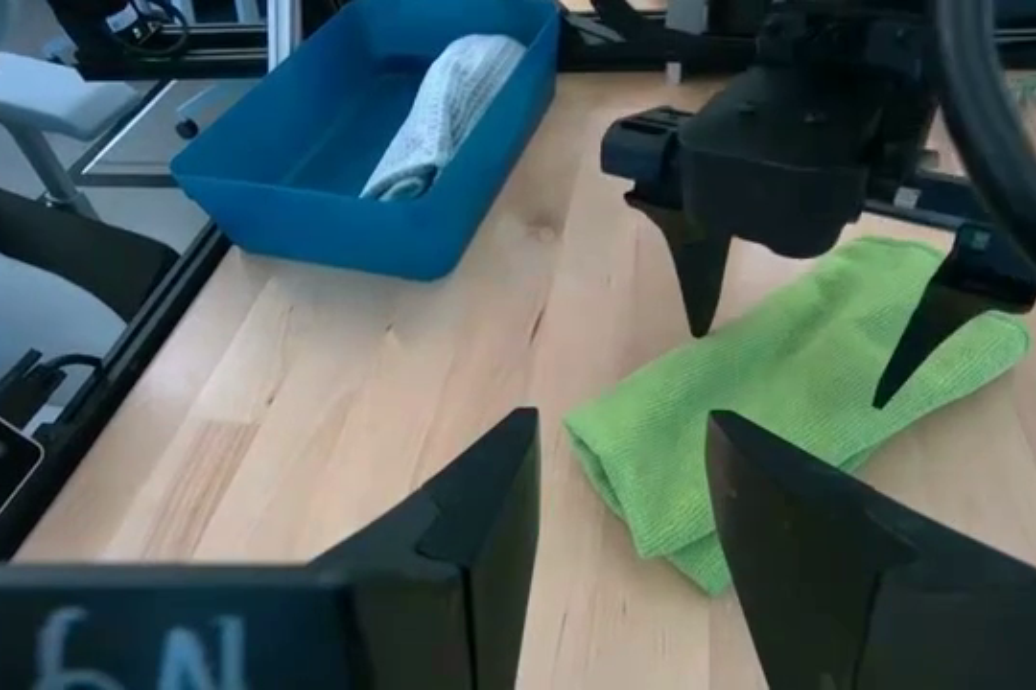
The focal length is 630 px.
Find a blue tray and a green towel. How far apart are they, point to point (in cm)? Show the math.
Blue tray: at (275, 169), depth ~ 45.4 cm
Green towel: at (787, 367), depth ~ 31.9 cm
Offset across the image ~ 35.2 cm
Depth offset = 45.4 - 31.9 = 13.5 cm
Distance = sqrt(offset across the image**2 + depth offset**2) = sqrt(35.2**2 + 13.5**2) = 37.7 cm
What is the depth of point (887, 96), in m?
0.19
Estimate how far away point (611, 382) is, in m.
0.33
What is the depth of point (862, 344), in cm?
32.0
